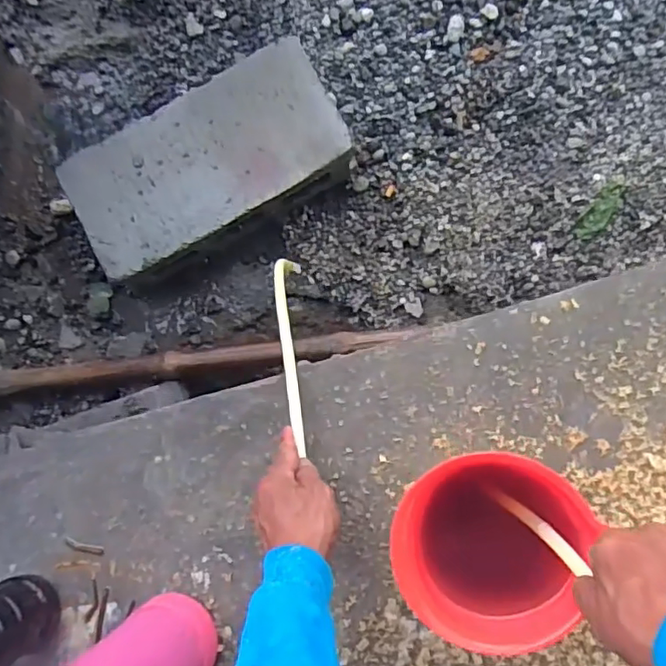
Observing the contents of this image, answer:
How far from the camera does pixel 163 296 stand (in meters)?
0.938

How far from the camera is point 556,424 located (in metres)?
0.553

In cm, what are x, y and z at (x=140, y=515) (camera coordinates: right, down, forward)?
(-20.5, 19.5, 62.0)

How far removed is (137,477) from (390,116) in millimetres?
628

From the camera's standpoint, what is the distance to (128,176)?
2.719 feet

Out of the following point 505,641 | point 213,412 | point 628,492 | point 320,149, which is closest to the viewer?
point 505,641

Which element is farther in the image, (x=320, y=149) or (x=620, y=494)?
(x=320, y=149)

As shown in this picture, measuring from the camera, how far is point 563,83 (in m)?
0.868

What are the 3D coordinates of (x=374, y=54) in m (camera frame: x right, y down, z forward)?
(0.062, -0.417, 0.871)

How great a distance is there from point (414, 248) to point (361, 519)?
0.466m

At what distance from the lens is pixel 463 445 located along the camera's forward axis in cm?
56.8

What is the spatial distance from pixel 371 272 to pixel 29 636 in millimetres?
624

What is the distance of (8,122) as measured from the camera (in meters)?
0.974

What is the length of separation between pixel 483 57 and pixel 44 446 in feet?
2.598

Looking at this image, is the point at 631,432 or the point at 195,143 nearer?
the point at 631,432

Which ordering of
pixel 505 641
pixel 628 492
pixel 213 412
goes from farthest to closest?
pixel 213 412, pixel 628 492, pixel 505 641

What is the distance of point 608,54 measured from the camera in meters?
0.866

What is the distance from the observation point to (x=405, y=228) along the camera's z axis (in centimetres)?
89.9

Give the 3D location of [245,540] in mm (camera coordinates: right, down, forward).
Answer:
(-90, 214, 598)

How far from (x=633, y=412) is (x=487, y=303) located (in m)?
0.368

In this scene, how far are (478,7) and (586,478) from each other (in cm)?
68.5

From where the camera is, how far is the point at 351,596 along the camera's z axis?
1.880 feet

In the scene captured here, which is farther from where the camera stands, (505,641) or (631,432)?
(631,432)
